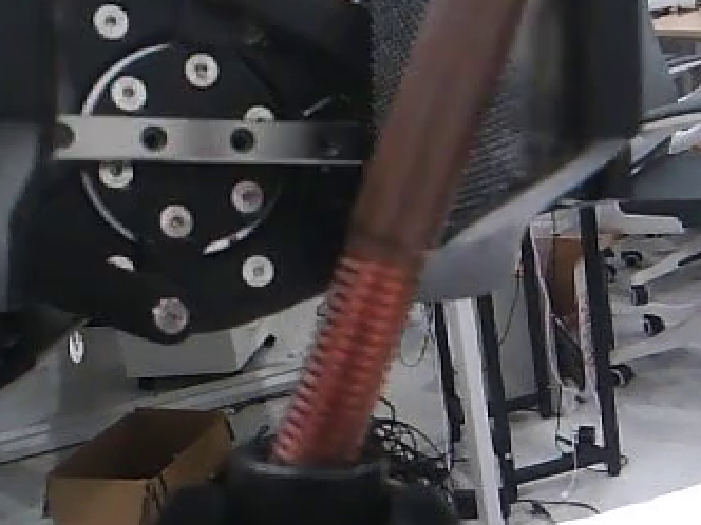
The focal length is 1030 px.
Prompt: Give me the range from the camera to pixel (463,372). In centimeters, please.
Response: 205.1 centimeters

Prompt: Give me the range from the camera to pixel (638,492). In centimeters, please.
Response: 220.0 centimeters

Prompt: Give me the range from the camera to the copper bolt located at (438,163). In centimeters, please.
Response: 10.4 centimeters

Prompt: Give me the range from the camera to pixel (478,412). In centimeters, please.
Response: 206.1 centimeters

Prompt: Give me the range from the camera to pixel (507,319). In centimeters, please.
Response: 252.9 centimeters

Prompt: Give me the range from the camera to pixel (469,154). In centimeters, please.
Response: 10.6 centimeters

